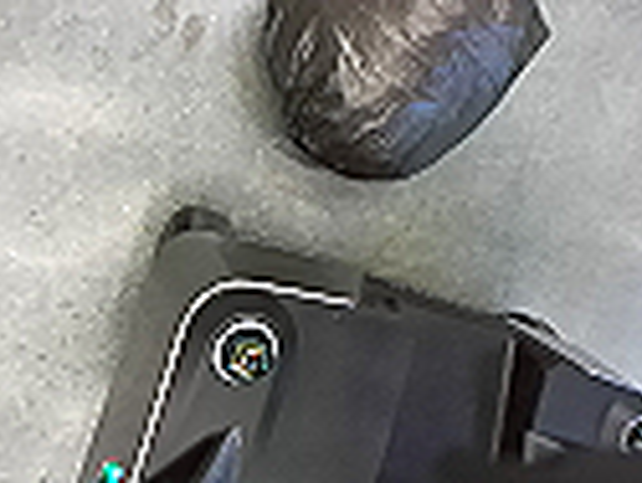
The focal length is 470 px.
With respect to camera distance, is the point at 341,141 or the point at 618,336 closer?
the point at 341,141

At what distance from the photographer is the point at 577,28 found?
850 mm

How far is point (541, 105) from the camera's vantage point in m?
0.850

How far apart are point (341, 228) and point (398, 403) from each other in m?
0.317

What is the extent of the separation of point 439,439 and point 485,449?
0.068 meters

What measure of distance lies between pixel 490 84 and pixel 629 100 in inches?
22.77

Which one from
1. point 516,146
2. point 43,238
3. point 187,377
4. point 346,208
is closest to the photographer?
point 187,377

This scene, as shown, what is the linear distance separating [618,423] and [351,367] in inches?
16.10

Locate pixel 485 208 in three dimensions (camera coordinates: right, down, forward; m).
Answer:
(0.291, -0.059, 0.840)

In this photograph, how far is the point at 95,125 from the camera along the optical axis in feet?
1.891

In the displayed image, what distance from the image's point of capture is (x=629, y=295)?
1.064 meters

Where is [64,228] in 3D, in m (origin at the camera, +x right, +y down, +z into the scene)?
(-0.336, -0.017, 0.596)

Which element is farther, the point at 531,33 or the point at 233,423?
the point at 531,33

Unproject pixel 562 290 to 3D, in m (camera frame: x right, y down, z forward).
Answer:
(0.493, 0.100, 0.972)

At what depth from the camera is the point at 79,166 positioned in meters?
0.582

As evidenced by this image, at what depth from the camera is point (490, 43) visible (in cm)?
50.5

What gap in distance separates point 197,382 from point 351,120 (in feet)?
1.023

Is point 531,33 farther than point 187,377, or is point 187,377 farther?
point 531,33

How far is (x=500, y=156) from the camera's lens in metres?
0.832

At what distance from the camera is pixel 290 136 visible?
0.662 metres

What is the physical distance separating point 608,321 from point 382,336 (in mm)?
838

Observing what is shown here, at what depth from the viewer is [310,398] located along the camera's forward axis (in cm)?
42.5

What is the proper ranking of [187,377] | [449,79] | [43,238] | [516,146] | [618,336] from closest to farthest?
[187,377]
[449,79]
[43,238]
[516,146]
[618,336]
